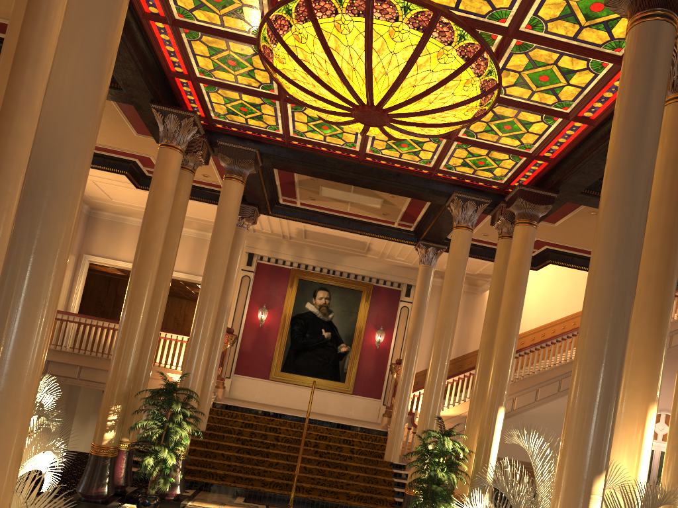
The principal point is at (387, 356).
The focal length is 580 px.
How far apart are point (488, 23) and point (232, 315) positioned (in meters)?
13.1

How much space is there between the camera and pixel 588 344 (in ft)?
13.5

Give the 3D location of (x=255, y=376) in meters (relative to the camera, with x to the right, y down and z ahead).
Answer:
(-3.85, 0.59, 17.21)

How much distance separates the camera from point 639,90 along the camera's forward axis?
4.23 meters

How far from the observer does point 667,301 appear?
198 inches

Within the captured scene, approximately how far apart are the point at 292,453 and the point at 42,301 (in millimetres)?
8954

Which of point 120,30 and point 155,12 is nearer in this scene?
point 120,30

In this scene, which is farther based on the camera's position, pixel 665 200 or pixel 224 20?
pixel 224 20

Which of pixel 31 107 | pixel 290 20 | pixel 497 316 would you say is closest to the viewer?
pixel 31 107

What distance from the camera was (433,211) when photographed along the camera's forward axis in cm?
1156

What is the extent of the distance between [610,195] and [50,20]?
4.62 m

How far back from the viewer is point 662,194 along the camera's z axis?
5145 mm

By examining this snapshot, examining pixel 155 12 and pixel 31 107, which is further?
pixel 155 12

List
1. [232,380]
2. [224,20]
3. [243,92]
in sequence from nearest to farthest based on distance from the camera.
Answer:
[224,20] → [243,92] → [232,380]

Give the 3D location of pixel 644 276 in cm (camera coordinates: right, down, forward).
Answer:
(231, -71, 512)

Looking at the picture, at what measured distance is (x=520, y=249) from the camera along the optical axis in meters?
9.06

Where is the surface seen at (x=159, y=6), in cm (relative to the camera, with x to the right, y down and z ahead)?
(-261, -398, 654)

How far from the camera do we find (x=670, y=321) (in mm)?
5077

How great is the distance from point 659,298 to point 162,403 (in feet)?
21.4

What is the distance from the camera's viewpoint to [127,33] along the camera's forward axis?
6877mm

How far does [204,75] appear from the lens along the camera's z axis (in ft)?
26.0

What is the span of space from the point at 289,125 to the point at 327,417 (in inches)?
332

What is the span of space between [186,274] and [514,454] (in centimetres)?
1086
